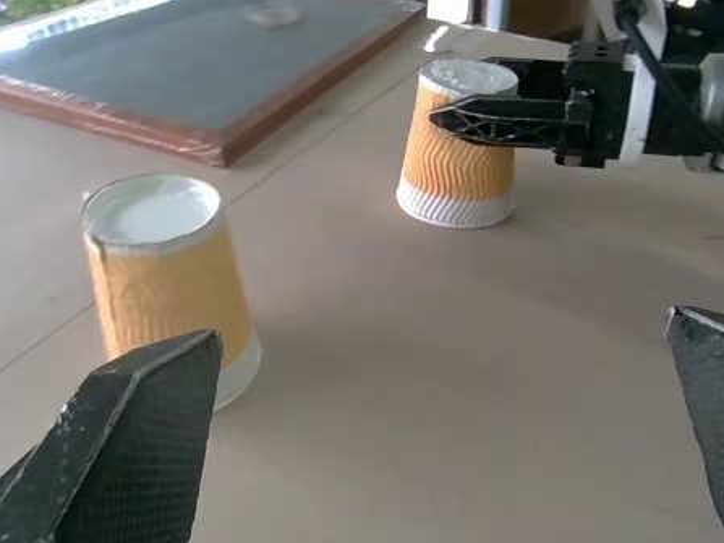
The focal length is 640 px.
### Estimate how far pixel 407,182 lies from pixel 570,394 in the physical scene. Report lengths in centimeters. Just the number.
18.1

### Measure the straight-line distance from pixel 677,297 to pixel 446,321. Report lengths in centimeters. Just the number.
13.2

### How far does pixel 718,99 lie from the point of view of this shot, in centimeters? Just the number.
30.4

